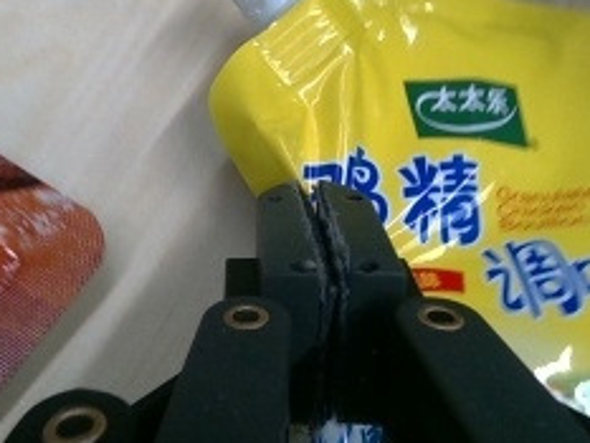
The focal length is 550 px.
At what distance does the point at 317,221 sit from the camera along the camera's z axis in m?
0.094

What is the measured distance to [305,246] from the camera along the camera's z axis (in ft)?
0.273

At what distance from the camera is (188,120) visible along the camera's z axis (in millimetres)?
137

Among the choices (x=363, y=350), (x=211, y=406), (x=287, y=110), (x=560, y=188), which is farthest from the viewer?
(x=560, y=188)

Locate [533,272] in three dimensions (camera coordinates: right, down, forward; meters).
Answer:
(0.052, 0.011, 0.124)

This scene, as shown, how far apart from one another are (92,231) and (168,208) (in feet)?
0.068

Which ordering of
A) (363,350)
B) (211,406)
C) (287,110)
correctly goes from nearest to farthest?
(211,406) < (363,350) < (287,110)

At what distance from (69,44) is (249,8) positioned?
5.3cm

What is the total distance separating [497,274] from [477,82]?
0.151 feet

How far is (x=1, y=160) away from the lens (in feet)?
0.367

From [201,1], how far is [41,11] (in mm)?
44

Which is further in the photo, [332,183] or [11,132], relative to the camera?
[11,132]

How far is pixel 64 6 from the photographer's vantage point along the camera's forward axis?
0.468 ft

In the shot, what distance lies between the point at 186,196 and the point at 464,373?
0.269ft

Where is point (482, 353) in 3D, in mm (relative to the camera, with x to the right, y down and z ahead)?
(22, 15, 66)

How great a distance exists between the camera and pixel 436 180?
11.3 cm

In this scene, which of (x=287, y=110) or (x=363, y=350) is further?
(x=287, y=110)

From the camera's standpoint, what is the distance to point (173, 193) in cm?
12.8

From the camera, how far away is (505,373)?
0.063m

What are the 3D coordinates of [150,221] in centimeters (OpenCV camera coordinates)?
(-3.3, 0.0, 12.3)

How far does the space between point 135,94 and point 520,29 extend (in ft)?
0.361

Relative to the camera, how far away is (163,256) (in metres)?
0.121

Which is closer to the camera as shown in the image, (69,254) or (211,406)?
(211,406)
